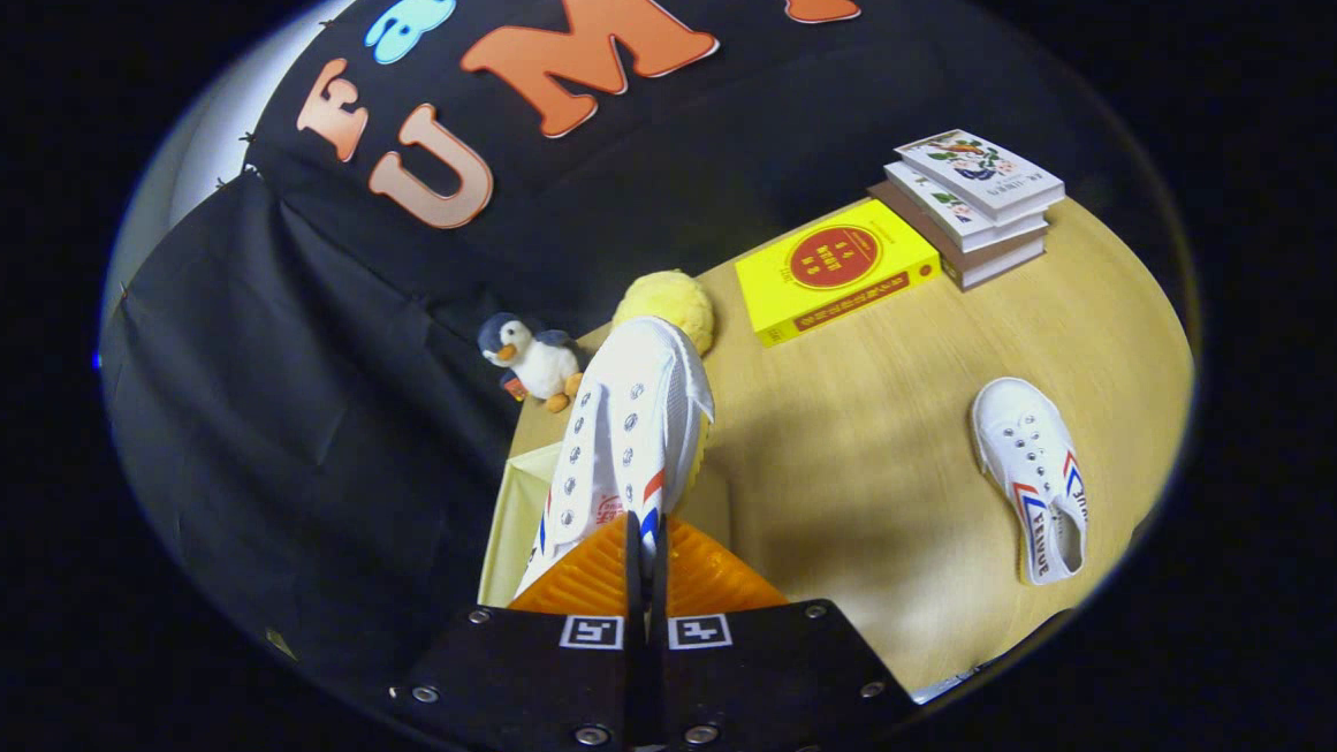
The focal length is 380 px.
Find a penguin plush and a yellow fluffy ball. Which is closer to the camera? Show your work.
Penguin plush: pixel (533, 359), depth ≈ 63.5 cm
Yellow fluffy ball: pixel (668, 305), depth ≈ 48.7 cm
Compare the depths: 48.7 < 63.5
Closer to the camera: yellow fluffy ball
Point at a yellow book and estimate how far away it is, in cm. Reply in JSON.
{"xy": [836, 268], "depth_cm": 43.2}
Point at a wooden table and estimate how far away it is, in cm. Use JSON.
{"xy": [864, 449], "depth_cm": 31.4}
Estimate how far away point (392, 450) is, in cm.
76.3
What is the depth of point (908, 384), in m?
0.321
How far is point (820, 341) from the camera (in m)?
0.431
